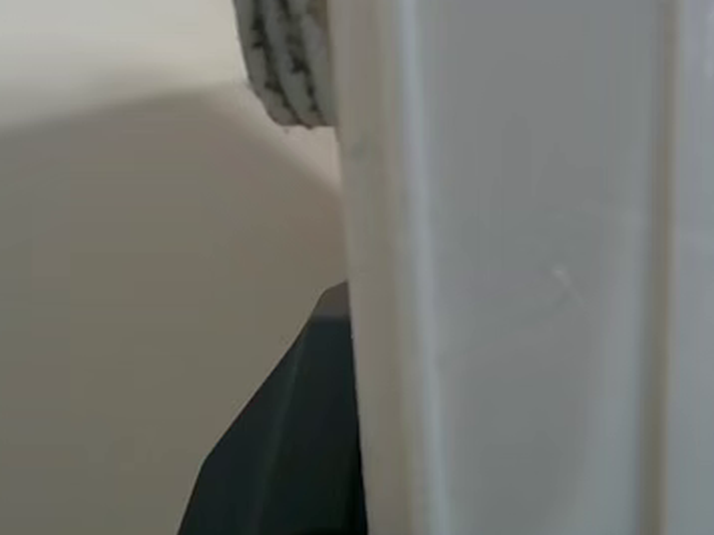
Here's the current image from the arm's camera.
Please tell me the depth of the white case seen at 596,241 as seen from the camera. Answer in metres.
Maybe 0.055 m.
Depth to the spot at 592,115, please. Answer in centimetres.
Maybe 5.4 cm.
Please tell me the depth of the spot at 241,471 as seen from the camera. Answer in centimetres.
Approximately 6.9 cm.
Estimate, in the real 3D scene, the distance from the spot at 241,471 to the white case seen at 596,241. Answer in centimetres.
They're about 3.5 cm apart.
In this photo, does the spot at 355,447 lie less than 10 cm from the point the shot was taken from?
yes
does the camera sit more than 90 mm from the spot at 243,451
no
